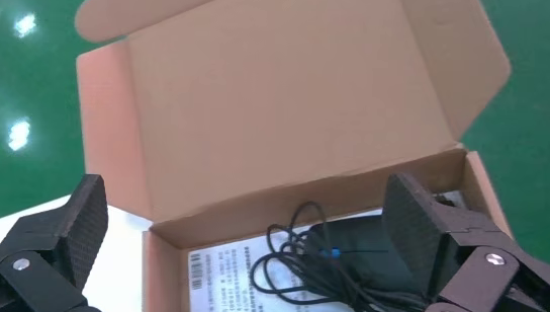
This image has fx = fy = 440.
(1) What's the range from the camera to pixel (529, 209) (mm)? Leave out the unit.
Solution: 328
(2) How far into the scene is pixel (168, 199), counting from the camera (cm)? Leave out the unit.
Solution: 31.3
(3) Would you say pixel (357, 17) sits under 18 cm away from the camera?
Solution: no
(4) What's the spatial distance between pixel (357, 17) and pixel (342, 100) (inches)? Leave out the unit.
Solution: 2.3
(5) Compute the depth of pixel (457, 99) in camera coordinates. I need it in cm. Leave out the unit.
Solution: 28.3
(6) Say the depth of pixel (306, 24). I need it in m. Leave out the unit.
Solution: 0.318
